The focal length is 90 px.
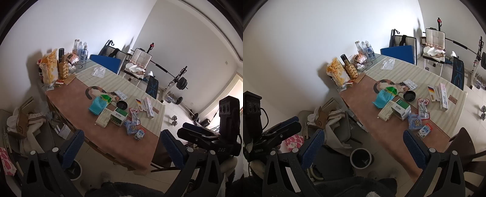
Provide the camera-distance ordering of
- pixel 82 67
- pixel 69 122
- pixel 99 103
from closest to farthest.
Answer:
1. pixel 69 122
2. pixel 99 103
3. pixel 82 67

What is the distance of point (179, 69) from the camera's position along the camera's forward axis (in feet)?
6.911

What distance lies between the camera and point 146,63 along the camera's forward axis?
1945 millimetres

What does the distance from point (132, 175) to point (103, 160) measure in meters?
0.455

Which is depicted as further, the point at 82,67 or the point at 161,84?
the point at 161,84

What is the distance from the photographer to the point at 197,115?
7.568 ft

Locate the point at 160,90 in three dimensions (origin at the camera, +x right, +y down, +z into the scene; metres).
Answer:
(1.212, -0.354, 2.700)

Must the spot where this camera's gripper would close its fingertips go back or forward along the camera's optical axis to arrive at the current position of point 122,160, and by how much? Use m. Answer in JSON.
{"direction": "forward", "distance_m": 0.367}

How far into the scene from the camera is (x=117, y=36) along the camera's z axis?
53.27 inches

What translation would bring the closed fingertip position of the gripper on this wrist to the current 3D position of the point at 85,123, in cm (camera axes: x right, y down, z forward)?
(-22.7, 10.0, 42.4)

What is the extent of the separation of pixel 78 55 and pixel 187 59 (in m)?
2.514

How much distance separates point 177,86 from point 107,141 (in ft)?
7.344

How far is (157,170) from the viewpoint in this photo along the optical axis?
1.008m

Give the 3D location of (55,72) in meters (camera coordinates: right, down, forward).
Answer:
(-0.542, -0.244, 0.600)

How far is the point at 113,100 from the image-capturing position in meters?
0.762

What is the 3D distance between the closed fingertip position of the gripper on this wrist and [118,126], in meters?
0.511

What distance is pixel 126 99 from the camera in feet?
2.665

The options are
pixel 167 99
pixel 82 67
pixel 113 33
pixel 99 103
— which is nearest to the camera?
pixel 99 103

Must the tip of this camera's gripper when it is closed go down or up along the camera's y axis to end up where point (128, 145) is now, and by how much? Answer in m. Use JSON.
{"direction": "down", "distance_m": 0.245}

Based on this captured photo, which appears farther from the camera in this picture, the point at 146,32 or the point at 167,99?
the point at 167,99

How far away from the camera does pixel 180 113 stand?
2.383 metres

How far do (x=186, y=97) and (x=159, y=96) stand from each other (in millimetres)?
1013

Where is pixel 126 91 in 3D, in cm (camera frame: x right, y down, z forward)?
(4.0, -10.1, 87.6)

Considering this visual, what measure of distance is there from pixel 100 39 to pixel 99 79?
2.379 feet

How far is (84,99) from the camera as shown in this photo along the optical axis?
66.0cm

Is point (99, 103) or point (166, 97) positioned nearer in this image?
point (99, 103)

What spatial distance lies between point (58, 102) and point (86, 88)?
263 mm
